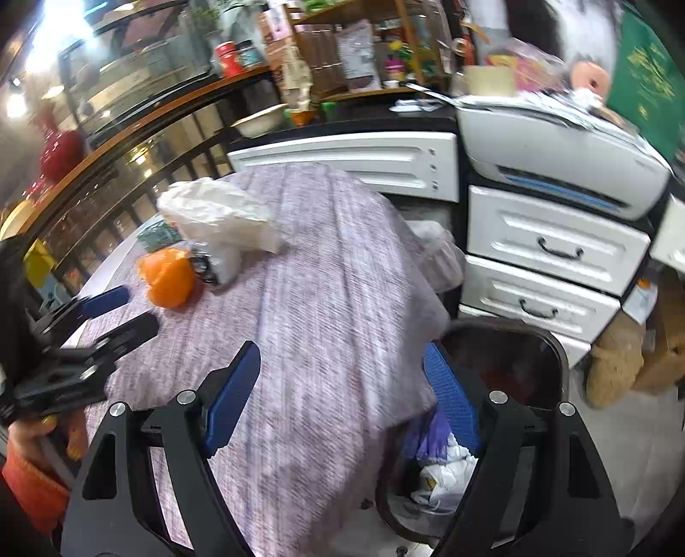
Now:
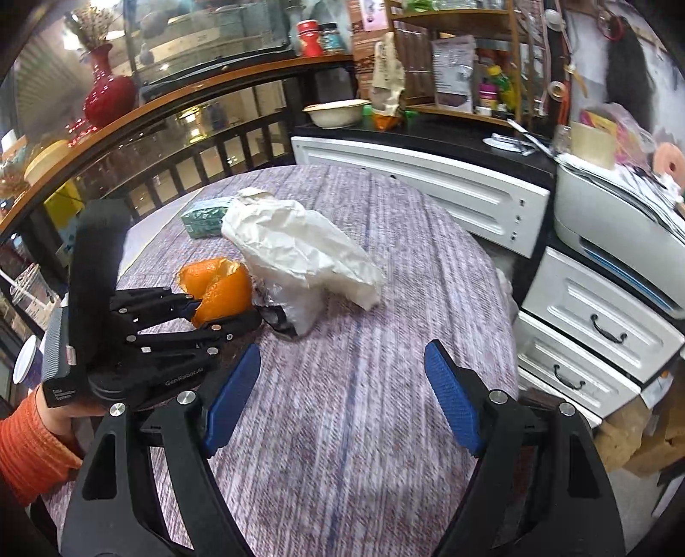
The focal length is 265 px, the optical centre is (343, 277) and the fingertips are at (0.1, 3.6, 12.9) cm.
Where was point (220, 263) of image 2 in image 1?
[169, 252]
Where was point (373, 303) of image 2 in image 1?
[276, 247]
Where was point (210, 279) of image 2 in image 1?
[162, 266]
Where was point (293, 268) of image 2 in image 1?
[208, 219]
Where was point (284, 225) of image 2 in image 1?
[200, 194]
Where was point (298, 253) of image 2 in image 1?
[210, 209]
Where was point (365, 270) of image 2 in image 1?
[259, 211]
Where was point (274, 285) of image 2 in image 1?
[199, 242]
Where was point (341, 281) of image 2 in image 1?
[244, 225]
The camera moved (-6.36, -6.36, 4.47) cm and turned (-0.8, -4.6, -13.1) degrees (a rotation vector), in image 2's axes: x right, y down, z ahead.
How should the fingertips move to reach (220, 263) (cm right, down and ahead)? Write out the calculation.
Match in image 1: (169, 252)
Lens distortion: too large to triangulate
Depth by eye ≈ 22.0 cm
Right of the camera ≈ -11.2 cm
Down from the camera ≈ -1.3 cm
Offset = (right, down, depth) − fingertips = (-11.2, -1.3, 22.0) − (0.1, 3.6, 12.9) = (-11.3, -4.9, 9.1) cm
Between the fingers? no
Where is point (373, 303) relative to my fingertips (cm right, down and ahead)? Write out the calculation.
Match in image 1: (276, 247)
Lens distortion: small
Corrected for the turn = (276, 247) rotated by (0.8, 4.6, 13.1) degrees = (307, 232)
Shift in y = 232 − 303 = -71 px
Pixels from centre = 232 − 277 = -45 px
Depth = (focal length × move down − pixels from centre × move ahead) ÷ shift = (265 × (-6.36) − (-45) × 4.47) ÷ (-71) = (-1685.4 − (-201.15)) ÷ (-71) = -1484.25 ÷ (-71) = 20.9 cm
Right of the camera = (x − centre x) × depth ÷ focal length = (373 − 343) × 20.9 ÷ 265 = 2.4 cm
Down from the camera = (y − centre y) × depth ÷ focal length = (303 − 277) × 20.9 ÷ 265 = 2.1 cm
Offset = (right, down, depth) − fingertips = (2.4, 2.1, 20.9) − (0.1, 3.6, 12.9) = (2.3, -1.5, 8.0) cm
Between the fingers? no
